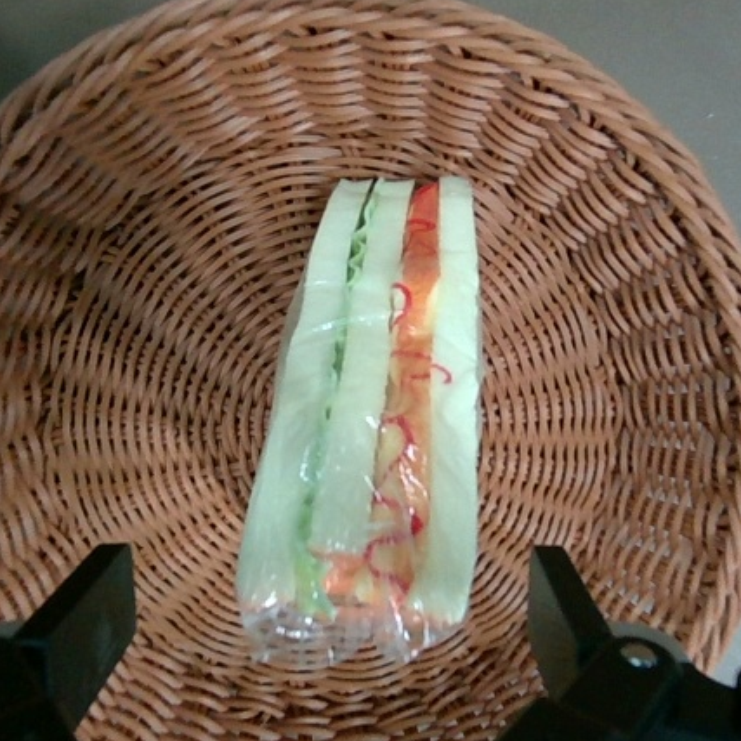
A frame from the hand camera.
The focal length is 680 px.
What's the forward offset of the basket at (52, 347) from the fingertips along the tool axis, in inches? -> ~3.4 in
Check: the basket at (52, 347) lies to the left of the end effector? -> yep
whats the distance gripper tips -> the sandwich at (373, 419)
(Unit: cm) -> ~3.5 cm
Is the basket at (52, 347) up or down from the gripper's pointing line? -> up
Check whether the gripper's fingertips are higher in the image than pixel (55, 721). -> yep
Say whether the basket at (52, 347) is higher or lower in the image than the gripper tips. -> higher
